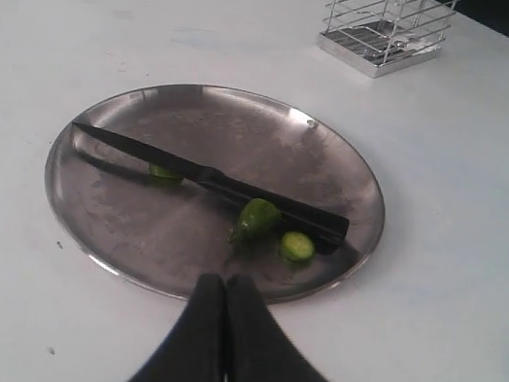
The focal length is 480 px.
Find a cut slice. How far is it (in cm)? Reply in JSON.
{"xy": [297, 247], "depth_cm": 32.7}
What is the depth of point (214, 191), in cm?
36.2
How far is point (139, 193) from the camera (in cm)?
35.5
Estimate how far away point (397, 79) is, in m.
0.609
